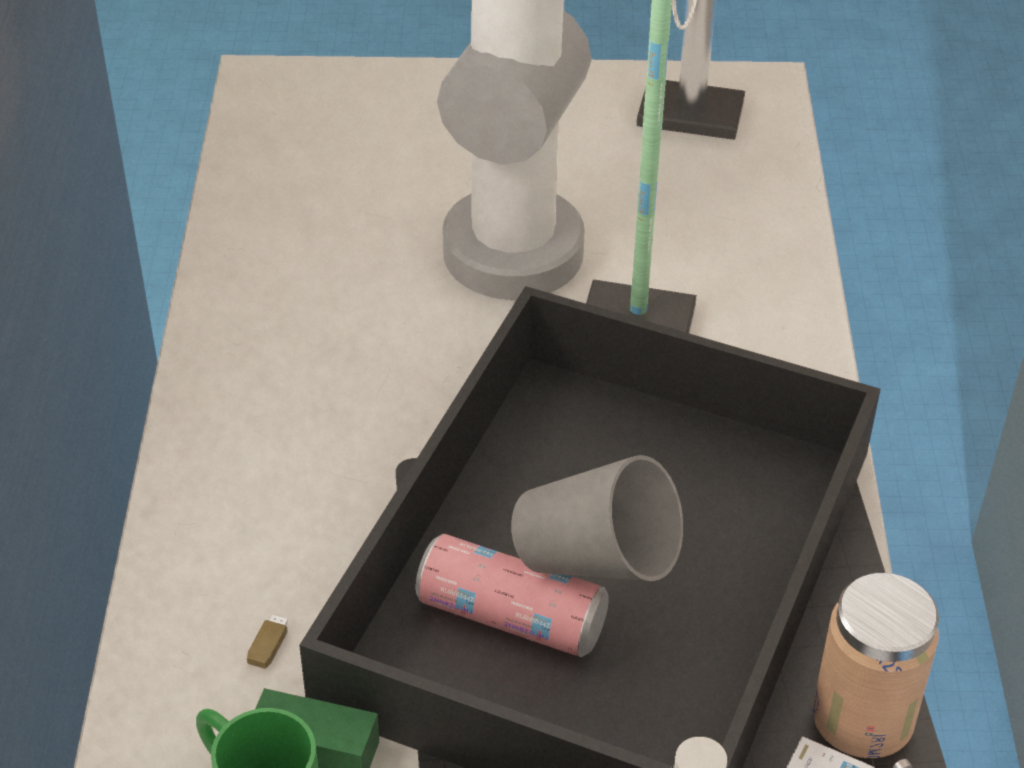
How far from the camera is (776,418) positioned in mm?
1515

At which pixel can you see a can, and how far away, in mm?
[511, 595], 1343 mm

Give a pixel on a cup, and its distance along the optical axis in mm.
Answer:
[583, 523], 1278 mm

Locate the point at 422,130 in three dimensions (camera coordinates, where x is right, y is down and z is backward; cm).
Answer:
(-8.7, -24.5, -181.4)

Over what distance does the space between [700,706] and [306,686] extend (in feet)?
0.916

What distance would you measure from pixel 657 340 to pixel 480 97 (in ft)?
0.793

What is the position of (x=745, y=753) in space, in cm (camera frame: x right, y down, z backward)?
(16.1, 25.4, -129.1)

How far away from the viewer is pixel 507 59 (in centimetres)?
149.0

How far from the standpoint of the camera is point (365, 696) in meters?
1.289

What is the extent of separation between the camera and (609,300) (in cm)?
162.0

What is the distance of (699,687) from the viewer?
1345 millimetres

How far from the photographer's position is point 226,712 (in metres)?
1.331

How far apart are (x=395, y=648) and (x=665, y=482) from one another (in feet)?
0.766

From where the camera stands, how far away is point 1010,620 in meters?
2.244

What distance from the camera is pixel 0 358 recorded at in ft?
5.066

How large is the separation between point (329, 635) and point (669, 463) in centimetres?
33.8

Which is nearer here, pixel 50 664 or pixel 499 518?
pixel 499 518

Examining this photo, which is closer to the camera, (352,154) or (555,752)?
(555,752)

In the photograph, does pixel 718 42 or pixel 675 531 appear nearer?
pixel 675 531
